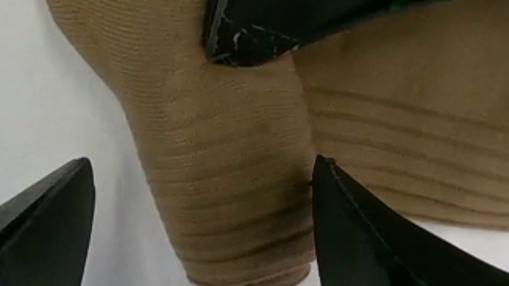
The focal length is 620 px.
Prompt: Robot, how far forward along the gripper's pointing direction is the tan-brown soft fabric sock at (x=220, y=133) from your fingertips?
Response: Around 0.8 centimetres.

